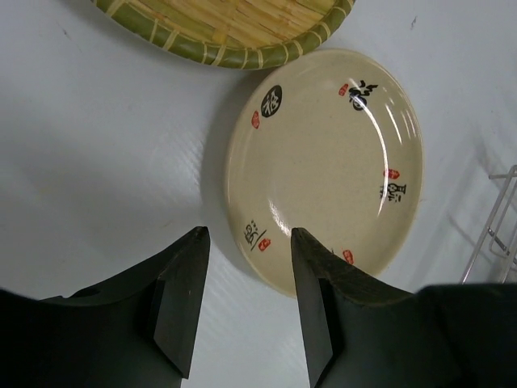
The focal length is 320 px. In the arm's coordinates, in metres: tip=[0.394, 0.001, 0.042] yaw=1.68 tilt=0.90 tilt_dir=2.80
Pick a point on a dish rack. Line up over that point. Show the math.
Dish rack: at (499, 246)
Going straight down, the gripper lands at: (231, 225)
Offset right in the picture ≈ 0.301 m
Offset up in the picture ≈ -0.054 m
Picture right, in the arm's axes = (cos(yaw), sin(yaw)) = (cos(1.68), sin(1.68)) = (-0.109, 0.994)
Picture up, in the arm's axes = (-sin(yaw), cos(yaw)) = (-0.994, -0.109)
Move = offset right × picture right + offset up × picture up = 0.301 × (-0.109, 0.994) + (-0.054) × (-0.994, -0.109) = (0.021, 0.305) m
New position = tip + move = (0.394, 0.001) + (0.021, 0.305) = (0.415, 0.306) m
Distance to move = √(0.021² + 0.305²) = 0.306 m
Lined up to begin with (within 0.02 m)? 0.306 ≥ 0.02, so no
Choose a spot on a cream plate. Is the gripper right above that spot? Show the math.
Cream plate: at (324, 161)
Going straight down, the gripper lands at: (231, 225)
Offset right in the picture ≈ 0.067 m
Offset up in the picture ≈ 0.034 m
Picture right, in the arm's axes = (cos(yaw), sin(yaw)) = (cos(1.68), sin(1.68)) = (-0.109, 0.994)
Picture up, in the arm's axes = (-sin(yaw), cos(yaw)) = (-0.994, -0.109)
Move = offset right × picture right + offset up × picture up = 0.067 × (-0.109, 0.994) + 0.034 × (-0.994, -0.109) = (-0.041, 0.063) m
New position = tip + move = (0.394, 0.001) + (-0.041, 0.063) = (0.353, 0.064) m
Distance to move = √((-0.041)² + 0.063²) = 0.075 m
Lined up (within 0.02 m)? 0.075 ≥ 0.02, so no
